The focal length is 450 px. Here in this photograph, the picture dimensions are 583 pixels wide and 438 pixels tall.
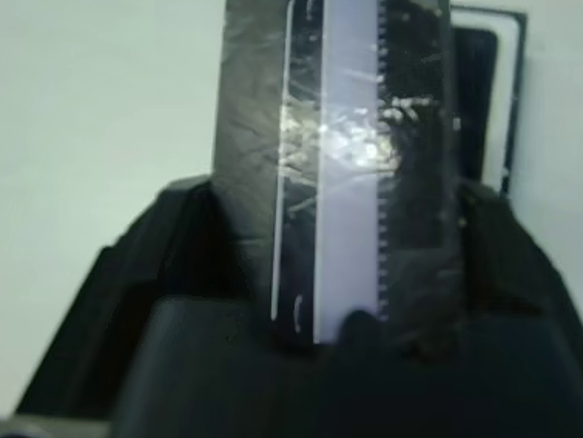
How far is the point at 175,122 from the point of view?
214 millimetres

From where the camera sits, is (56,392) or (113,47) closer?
(56,392)

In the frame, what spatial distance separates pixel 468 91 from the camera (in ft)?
0.582

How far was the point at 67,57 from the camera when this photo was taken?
0.788 ft

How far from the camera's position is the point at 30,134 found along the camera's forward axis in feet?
0.730

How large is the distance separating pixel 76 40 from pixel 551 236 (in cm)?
24.4

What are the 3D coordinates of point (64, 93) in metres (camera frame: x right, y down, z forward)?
(-0.110, -0.061, 0.230)

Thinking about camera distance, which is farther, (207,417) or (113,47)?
(113,47)

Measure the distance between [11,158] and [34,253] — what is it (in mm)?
52

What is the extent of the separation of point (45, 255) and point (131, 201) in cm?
4.0

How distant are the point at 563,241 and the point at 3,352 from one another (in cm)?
21.8

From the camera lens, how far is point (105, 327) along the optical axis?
6.9 cm

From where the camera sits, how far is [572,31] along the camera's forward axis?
208 millimetres

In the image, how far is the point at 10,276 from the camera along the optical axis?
0.635 ft

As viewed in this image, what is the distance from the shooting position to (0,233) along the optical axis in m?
0.203

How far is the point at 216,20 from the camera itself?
0.782ft

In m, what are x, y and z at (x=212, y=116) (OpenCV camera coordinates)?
(-0.036, -0.047, 0.213)

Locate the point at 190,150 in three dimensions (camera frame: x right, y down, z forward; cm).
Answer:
(-4.5, -3.1, 20.7)

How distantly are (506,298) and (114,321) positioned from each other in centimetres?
6.1

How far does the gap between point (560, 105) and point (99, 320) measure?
0.200 metres
